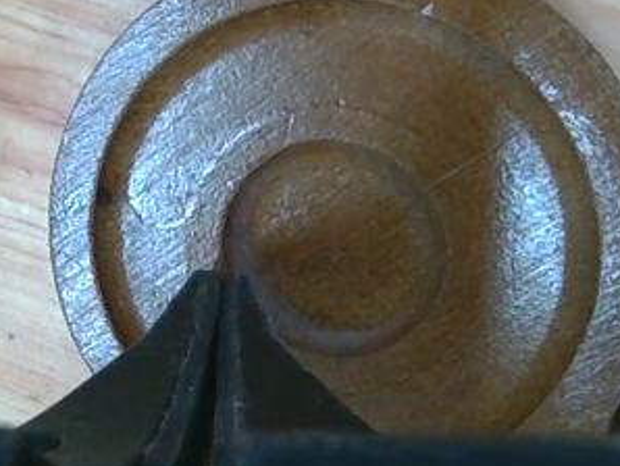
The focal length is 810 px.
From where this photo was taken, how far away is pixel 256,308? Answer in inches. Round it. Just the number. 5
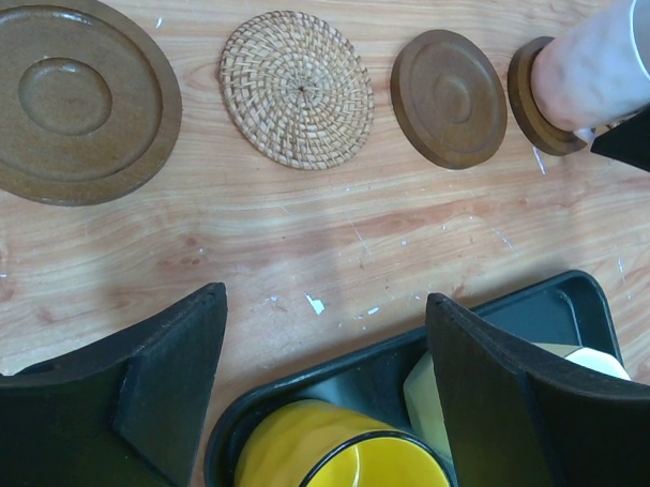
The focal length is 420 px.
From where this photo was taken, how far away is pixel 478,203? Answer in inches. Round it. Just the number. 13
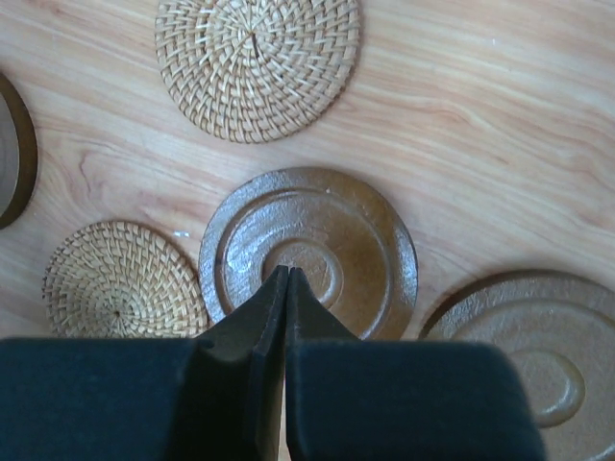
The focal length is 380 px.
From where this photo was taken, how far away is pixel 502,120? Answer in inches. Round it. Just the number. 6
